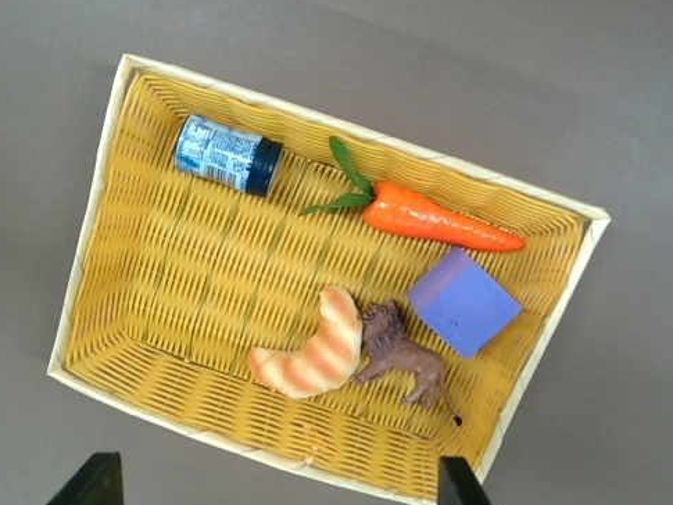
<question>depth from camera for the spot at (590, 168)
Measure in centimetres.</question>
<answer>The spot at (590, 168) sits 47.4 centimetres from the camera.</answer>
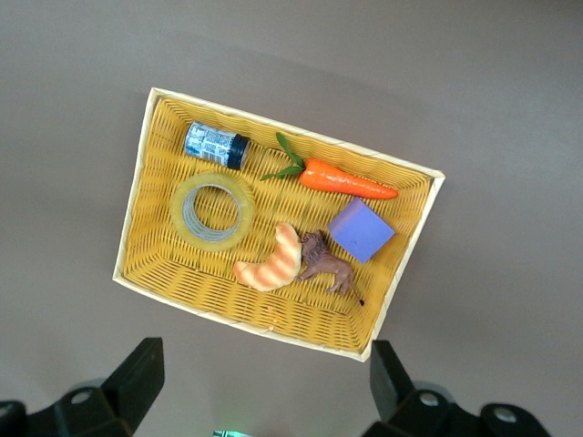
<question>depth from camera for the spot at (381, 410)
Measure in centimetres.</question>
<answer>The spot at (381, 410) sits 12.8 centimetres from the camera.</answer>
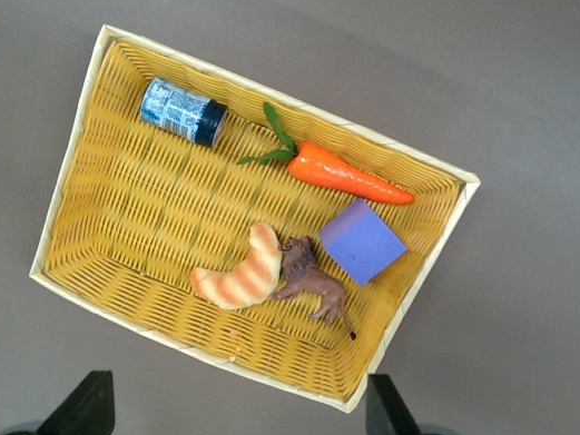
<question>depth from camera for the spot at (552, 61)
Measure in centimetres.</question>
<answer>The spot at (552, 61) sits 46.3 centimetres from the camera.</answer>
